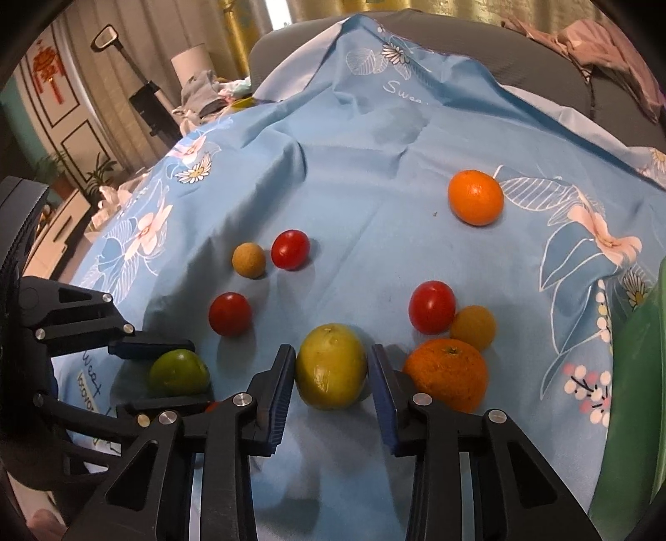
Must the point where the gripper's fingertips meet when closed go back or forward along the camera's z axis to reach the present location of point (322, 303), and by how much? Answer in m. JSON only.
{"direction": "forward", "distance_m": 0.035}

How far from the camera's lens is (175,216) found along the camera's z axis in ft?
0.78

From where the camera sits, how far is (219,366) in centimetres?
15.0

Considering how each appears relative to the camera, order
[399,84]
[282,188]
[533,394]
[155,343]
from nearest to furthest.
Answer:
[533,394], [155,343], [282,188], [399,84]

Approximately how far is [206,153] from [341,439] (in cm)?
37.9

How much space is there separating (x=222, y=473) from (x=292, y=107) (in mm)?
469

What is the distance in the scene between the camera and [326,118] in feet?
1.05

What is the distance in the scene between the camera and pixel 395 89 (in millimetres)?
356

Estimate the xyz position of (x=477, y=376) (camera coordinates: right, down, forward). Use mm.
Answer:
(62, 39, 92)

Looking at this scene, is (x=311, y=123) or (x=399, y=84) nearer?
(x=311, y=123)

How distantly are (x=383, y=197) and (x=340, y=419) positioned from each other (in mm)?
176

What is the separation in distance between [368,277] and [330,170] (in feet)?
0.41

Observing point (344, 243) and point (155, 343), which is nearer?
point (155, 343)

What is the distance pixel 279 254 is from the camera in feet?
0.56

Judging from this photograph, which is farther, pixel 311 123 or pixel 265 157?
pixel 311 123

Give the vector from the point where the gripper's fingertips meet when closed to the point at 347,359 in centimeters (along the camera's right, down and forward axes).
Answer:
(0.6, -0.4, -1.9)

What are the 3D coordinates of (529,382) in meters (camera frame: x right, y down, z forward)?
(0.113, 0.055, 0.106)

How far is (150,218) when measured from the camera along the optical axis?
261 millimetres

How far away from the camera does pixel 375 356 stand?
108 mm

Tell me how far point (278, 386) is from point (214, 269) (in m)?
0.12

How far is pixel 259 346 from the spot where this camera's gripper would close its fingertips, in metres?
0.05

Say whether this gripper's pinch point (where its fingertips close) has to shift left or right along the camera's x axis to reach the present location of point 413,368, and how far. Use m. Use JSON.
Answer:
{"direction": "right", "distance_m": 0.034}

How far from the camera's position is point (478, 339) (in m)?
0.12

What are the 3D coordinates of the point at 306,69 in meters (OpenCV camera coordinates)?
(-0.053, -0.448, 0.390)

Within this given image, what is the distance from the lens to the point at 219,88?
484 millimetres

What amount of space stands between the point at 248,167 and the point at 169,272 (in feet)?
0.47

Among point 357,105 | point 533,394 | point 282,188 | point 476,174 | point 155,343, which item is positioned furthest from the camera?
point 357,105
